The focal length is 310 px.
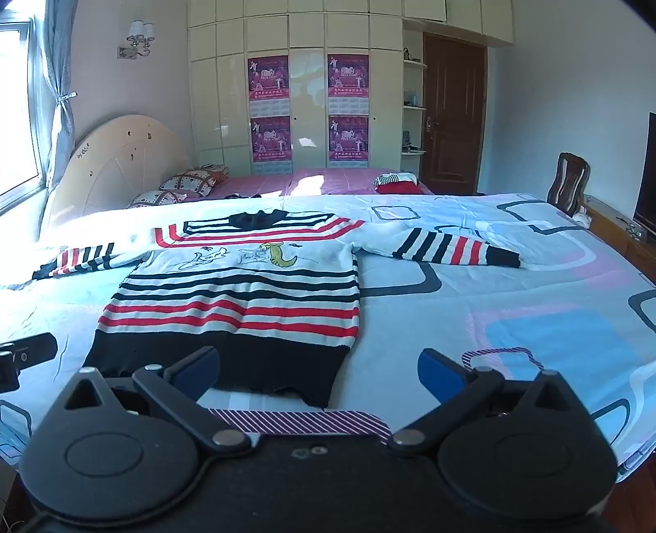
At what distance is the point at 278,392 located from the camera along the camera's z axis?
30.4cm

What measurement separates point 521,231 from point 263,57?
2763mm

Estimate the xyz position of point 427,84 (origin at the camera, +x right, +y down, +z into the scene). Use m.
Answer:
(1.187, -2.195, 2.805)

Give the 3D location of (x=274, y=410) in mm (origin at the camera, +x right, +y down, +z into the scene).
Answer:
(-48, 130, 283)

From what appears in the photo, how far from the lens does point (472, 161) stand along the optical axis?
3312mm

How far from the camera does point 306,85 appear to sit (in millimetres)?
2471

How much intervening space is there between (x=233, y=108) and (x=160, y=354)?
114.10 inches

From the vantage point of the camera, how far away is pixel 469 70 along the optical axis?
2.666 m

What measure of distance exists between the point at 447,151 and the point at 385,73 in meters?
1.311

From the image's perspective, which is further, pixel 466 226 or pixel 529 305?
pixel 466 226

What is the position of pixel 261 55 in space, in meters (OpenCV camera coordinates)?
(-0.568, -2.093, 2.276)

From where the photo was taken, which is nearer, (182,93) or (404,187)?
(404,187)

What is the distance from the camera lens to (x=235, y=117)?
2.610 m

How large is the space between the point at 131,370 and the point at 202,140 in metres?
2.992

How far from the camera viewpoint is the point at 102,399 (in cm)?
6.2

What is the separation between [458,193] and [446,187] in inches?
6.96

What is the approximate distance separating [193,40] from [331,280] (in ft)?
10.167

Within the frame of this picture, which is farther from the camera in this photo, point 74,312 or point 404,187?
point 404,187

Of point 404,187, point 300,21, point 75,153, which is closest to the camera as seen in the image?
point 75,153

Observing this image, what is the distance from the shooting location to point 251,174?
9.637 feet

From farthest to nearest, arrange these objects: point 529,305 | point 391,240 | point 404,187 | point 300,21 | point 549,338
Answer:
point 300,21
point 404,187
point 391,240
point 529,305
point 549,338

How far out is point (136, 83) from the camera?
155.3 centimetres

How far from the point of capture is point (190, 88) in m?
2.388
